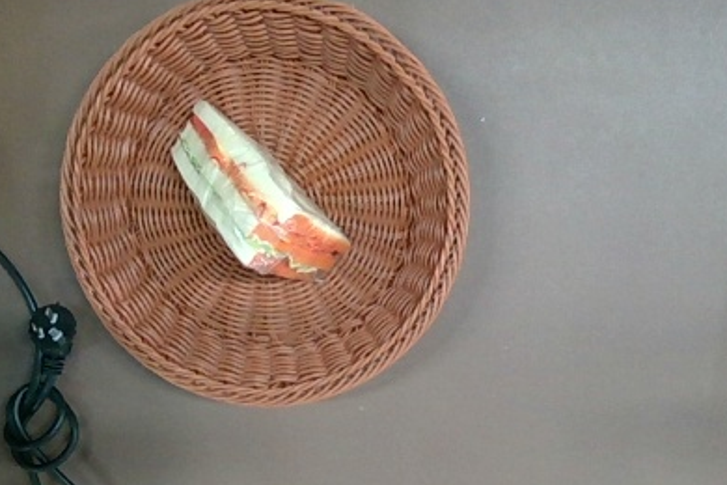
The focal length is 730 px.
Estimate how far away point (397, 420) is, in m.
0.607
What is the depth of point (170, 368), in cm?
54.3
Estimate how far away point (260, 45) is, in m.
0.523
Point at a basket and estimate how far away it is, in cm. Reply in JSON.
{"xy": [308, 75], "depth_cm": 53.6}
